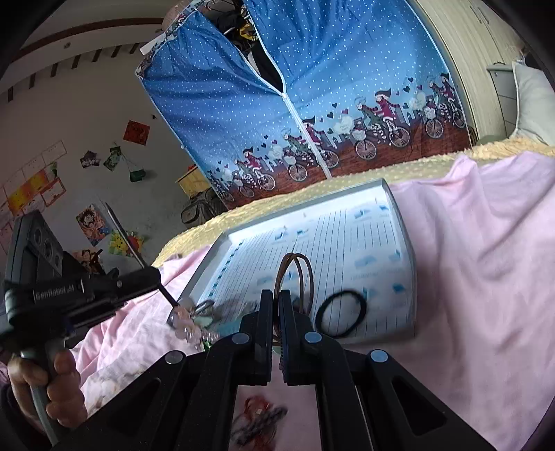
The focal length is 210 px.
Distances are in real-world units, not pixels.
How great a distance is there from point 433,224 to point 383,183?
0.399 feet

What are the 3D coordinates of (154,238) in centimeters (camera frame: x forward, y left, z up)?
(208.9, 131.0, 4.3)

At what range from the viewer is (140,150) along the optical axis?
2026 mm

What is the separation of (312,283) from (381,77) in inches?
34.10

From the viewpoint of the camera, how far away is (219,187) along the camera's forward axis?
1358 millimetres

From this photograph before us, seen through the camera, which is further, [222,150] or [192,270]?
[222,150]

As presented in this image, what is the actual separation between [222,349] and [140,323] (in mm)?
407

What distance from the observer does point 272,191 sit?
1.182m

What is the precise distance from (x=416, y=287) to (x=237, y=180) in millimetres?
1204

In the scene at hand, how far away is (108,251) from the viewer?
64.88 inches

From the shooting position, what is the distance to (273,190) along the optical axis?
1177 millimetres

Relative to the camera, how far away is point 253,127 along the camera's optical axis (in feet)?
3.154

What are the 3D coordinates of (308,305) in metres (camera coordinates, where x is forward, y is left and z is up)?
(0.231, -0.039, -0.071)

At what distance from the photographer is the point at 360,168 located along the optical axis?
0.893m

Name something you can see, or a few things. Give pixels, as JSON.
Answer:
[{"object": "tray", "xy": [404, 222]}, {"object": "pink sheet", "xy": [486, 260]}, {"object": "black elastic band", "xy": [342, 314]}]

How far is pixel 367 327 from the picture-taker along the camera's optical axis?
17.3 centimetres

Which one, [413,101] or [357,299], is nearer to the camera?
[357,299]
